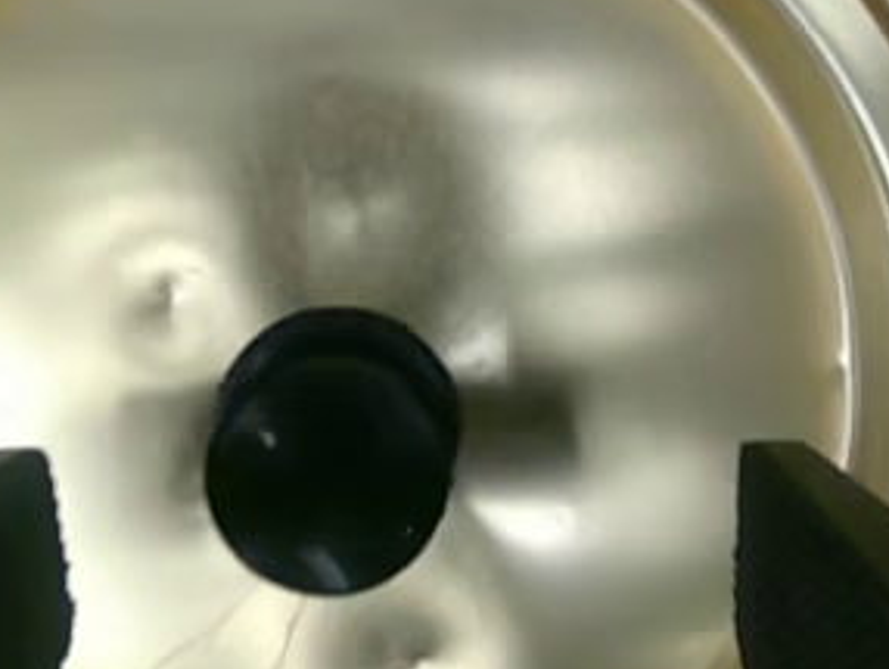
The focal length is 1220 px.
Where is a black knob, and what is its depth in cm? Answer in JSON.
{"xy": [331, 462], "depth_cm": 12.2}
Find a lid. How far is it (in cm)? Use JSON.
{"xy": [352, 42], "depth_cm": 14.8}
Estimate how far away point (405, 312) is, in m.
0.149
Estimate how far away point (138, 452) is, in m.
0.147
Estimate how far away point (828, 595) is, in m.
0.092
